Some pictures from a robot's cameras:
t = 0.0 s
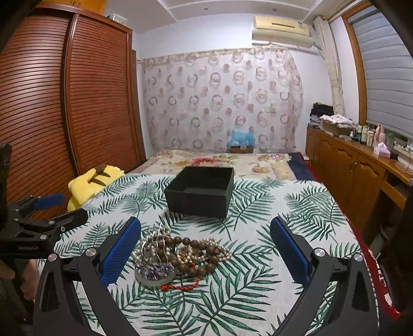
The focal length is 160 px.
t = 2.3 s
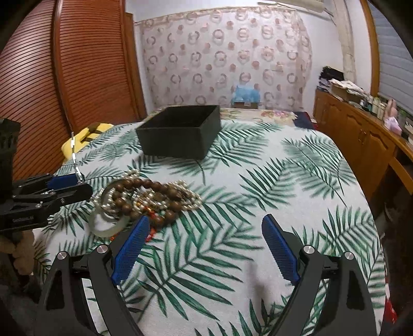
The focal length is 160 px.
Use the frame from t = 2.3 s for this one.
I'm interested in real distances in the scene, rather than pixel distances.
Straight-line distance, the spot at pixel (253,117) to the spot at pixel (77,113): 1.29m.
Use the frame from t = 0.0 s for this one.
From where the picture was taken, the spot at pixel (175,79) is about 1.96m away.
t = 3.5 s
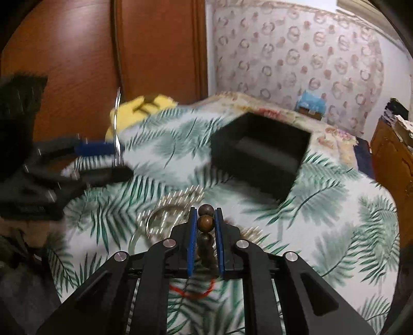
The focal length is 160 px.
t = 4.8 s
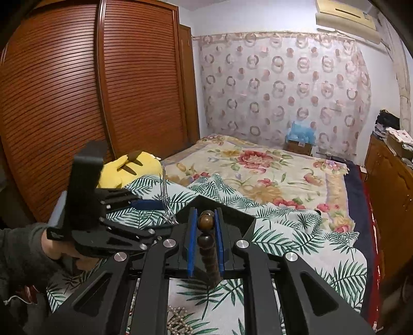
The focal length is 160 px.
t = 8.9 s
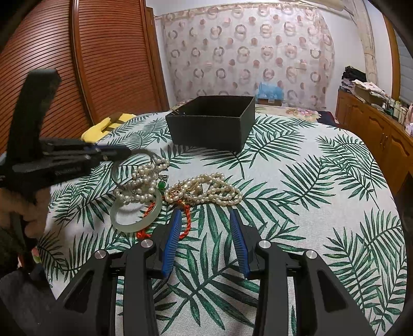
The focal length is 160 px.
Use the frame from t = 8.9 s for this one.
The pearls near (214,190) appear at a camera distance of 0.18m.
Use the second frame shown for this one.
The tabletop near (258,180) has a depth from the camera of 0.21m.
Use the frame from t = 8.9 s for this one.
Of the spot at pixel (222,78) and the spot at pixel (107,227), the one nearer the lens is the spot at pixel (107,227).
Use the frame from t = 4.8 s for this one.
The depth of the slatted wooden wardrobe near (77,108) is 0.62m.
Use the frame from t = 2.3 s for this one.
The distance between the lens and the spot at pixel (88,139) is 0.62m.
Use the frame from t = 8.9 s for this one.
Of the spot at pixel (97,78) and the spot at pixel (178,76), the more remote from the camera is the spot at pixel (178,76).
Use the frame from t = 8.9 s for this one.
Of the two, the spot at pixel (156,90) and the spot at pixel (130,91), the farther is the spot at pixel (156,90).
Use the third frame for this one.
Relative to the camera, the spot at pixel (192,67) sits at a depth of 1.11m.
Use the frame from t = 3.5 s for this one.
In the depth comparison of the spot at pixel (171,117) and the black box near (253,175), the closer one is the black box near (253,175).
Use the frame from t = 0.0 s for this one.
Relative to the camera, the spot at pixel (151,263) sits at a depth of 0.20m.
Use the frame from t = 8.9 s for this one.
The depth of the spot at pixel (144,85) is 1.13m.
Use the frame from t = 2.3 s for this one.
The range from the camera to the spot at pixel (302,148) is 0.26m.
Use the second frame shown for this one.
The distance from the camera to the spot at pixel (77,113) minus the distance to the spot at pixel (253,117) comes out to -0.48m.
